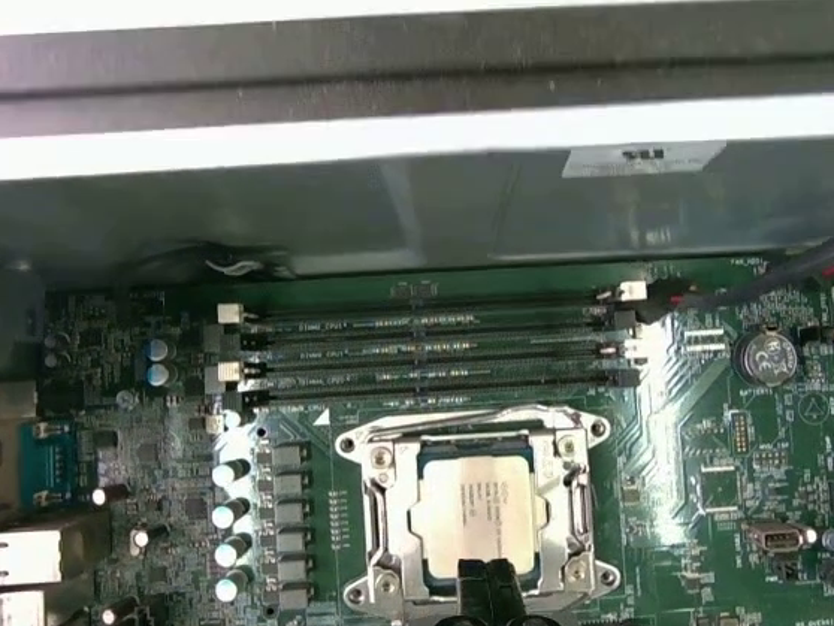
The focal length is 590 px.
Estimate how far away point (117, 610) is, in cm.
20.7
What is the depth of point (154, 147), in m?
0.076
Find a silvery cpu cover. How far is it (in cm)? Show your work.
Location: (576, 499)
Edge pixels: (365, 522), (591, 504)
Size in pixels = sqrt((591 - 365)^2 + (522 - 504)^2) = 227 px
Real size: about 8.3 cm
Distance from the camera = focal length * real size / size in pixels = 590 * 8.3 / 227 = 21.6 cm
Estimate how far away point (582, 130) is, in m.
0.077
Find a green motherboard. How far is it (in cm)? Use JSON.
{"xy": [703, 483], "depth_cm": 22.3}
